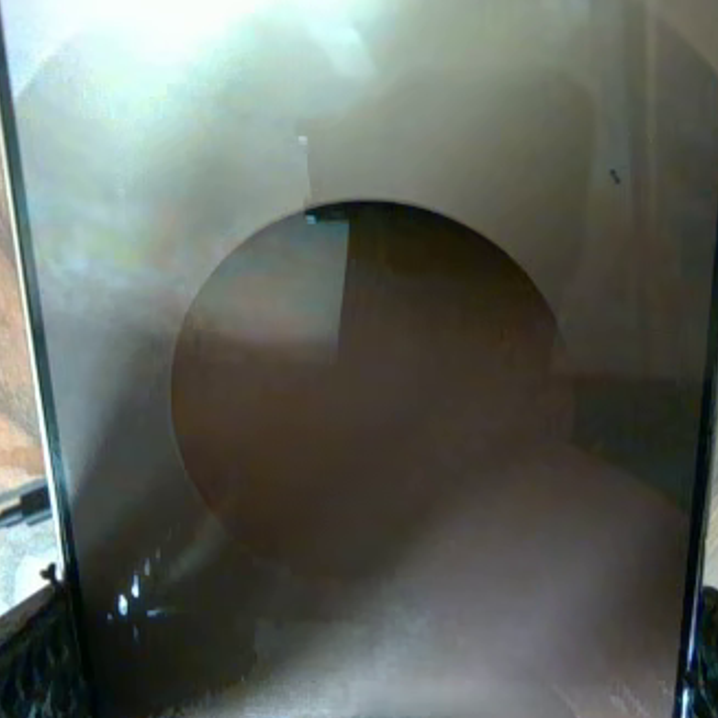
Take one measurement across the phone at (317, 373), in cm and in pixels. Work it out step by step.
Real size ≈ 7.8 cm
Edges: (36, 373), (716, 373)
Apparent size = 716 − 36 = 680 px
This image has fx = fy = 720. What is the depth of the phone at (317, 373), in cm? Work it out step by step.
Distance from the camera = focal length × real size ÷ apparent size = 720 × 7.8 ÷ 680 = 8.3 cm
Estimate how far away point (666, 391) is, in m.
0.082
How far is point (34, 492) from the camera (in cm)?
25.4
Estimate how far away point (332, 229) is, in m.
0.077
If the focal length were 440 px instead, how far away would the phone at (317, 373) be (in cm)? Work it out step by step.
Distance from the camera = focal length × real size ÷ apparent size = 440 × 7.8 ÷ 680 = 5.0 cm
